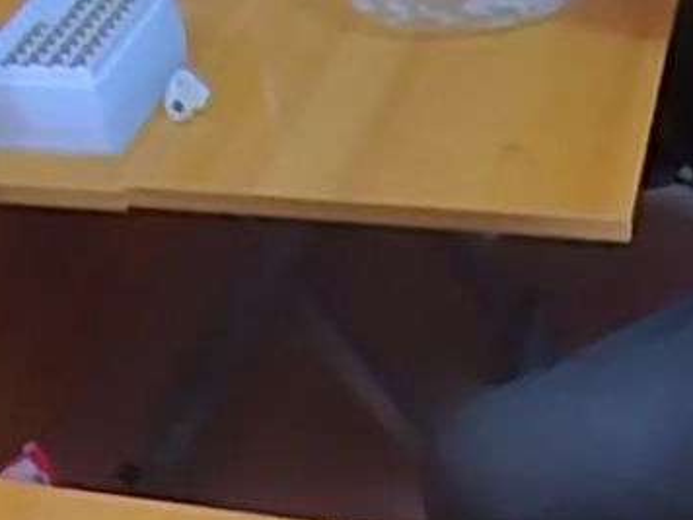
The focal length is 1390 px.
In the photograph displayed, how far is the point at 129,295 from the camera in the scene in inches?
48.90

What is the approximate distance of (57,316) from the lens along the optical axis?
4.077ft

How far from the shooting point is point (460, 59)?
3.025ft

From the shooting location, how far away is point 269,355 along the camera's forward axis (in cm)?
129.8

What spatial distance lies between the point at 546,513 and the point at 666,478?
73 mm

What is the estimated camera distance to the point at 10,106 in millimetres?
858

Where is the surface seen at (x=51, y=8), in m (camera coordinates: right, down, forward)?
(-0.193, -0.164, 0.909)

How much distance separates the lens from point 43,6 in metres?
0.916

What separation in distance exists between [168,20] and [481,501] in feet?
1.253

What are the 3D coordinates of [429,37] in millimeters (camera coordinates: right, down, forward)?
(56, -151, 946)

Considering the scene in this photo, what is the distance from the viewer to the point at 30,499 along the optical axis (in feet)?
2.077

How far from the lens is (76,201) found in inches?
33.54

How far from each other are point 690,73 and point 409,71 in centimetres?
67.4

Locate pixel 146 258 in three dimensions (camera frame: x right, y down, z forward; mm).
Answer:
(-175, -2, 1218)

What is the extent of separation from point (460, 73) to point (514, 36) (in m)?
0.055

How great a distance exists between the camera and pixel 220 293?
125.9 centimetres

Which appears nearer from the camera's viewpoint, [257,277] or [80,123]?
[80,123]

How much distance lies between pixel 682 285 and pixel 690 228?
0.224 feet

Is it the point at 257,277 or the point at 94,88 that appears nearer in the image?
the point at 94,88

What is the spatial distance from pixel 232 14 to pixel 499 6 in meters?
0.222
